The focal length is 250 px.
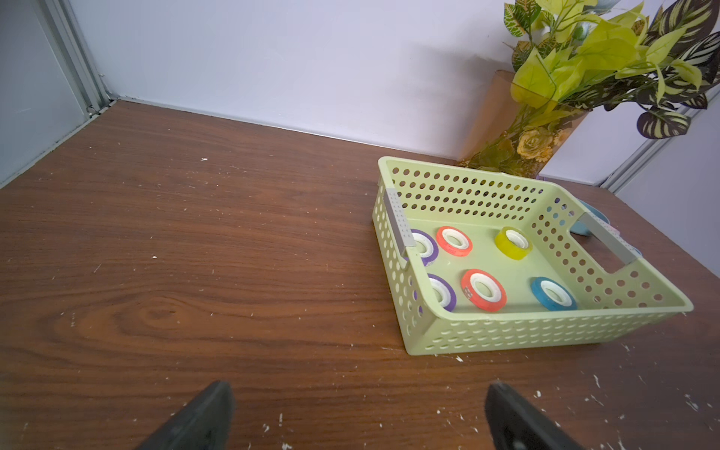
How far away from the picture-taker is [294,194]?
1.203ft

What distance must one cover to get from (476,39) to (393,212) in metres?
0.426

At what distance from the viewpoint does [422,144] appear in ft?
1.937

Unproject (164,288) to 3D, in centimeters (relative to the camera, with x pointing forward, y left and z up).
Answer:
(23.1, 18.0, -4.2)

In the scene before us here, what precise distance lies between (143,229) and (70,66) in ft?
1.113

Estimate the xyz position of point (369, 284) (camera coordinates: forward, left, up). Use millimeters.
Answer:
(285, -10, -48)

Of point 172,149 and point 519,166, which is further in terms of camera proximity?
point 519,166

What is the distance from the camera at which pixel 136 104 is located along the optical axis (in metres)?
0.432

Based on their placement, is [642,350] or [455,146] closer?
[642,350]

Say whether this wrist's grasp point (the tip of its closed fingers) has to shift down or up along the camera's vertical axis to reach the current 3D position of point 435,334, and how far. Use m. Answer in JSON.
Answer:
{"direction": "down", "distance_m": 0.022}

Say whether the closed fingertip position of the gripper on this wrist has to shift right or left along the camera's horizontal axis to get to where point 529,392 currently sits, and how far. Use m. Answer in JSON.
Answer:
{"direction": "right", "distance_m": 0.162}

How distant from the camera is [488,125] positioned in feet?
1.549

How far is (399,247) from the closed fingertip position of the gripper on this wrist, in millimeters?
147

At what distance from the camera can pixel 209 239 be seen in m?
0.280

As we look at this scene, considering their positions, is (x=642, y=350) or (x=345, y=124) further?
(x=345, y=124)

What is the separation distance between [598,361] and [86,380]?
47.9 centimetres

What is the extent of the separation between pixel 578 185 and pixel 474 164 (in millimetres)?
377

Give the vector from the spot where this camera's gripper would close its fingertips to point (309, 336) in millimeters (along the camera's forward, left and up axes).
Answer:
(136, 47, -32)

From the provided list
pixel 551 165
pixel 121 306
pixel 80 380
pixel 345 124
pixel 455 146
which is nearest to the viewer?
pixel 80 380

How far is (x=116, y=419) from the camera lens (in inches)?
6.52

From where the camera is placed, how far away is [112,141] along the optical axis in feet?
1.176

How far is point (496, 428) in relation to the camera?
84mm

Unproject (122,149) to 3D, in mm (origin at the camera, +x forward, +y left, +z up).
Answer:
(349, 330, 117)

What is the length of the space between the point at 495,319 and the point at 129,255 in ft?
1.101

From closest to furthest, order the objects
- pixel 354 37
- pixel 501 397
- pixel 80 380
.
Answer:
pixel 501 397 → pixel 80 380 → pixel 354 37

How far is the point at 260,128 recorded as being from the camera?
475mm

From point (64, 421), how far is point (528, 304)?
43.4 cm
